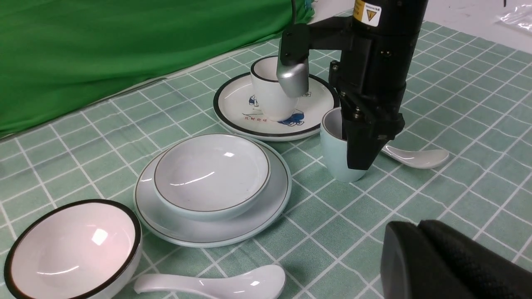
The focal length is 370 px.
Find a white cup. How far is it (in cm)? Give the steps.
Location: (277, 105)
Endpoints: (257, 60), (287, 119)
Size in pixels = √((287 - 257)² + (119 - 60)²) = 66 px
Actual size ≈ 9.4 cm
Depth = focal length · actual size / size in pixels = 370 · 9.4 / 66 = 52.7 cm
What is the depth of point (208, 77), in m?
0.669
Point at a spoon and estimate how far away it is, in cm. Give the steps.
Location: (257, 285)
Endpoints: (135, 281), (285, 281)
Size in pixels = 285 - 135 = 150 px
Actual size ≈ 14.1 cm
Depth = focal length · actual size / size in pixels = 370 · 14.1 / 150 = 34.8 cm
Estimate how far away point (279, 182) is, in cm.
44.0
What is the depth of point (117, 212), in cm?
36.6
